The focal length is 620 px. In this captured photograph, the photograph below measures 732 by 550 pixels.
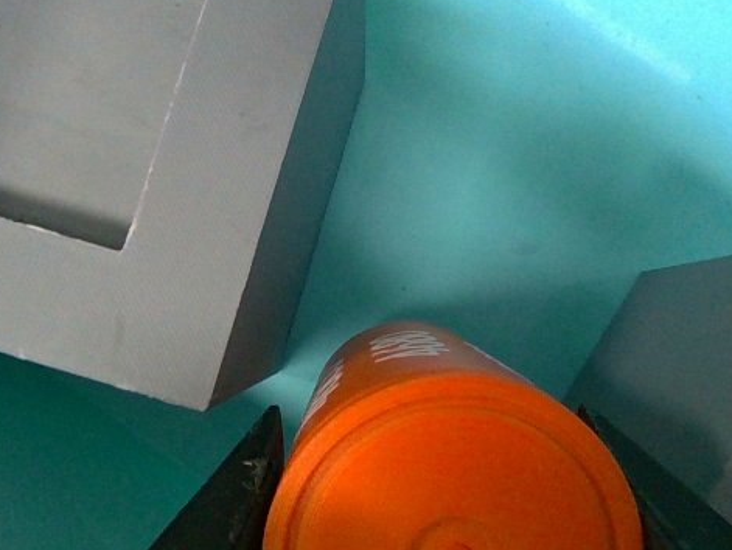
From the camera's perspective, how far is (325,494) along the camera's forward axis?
70mm

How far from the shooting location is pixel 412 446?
2.76 inches

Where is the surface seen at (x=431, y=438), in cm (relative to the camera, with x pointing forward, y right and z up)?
(7.0, 0.7, -1.9)

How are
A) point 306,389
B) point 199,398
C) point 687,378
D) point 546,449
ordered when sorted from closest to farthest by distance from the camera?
1. point 546,449
2. point 199,398
3. point 687,378
4. point 306,389

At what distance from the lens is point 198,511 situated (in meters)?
0.072

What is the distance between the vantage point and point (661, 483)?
79 millimetres

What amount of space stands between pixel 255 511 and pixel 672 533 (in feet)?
0.160

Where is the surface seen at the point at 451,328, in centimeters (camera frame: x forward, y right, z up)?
(17.4, 2.4, -1.5)

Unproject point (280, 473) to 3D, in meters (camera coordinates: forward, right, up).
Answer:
(0.085, -0.012, -0.027)

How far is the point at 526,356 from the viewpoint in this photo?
174 millimetres

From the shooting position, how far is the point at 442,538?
0.070 metres

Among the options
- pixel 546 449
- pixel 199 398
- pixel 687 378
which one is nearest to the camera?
pixel 546 449

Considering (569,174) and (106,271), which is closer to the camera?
(106,271)

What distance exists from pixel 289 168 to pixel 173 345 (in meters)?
0.034

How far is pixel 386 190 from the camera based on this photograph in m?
0.176

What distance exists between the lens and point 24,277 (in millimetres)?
93

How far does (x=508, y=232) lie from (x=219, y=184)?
10.2 centimetres

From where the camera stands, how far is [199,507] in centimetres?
7.3

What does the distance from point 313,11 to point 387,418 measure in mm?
65

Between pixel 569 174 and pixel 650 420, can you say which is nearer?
pixel 650 420

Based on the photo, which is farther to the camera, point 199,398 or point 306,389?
point 306,389

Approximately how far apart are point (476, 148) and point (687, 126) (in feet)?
0.203

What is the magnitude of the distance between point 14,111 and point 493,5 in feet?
0.434
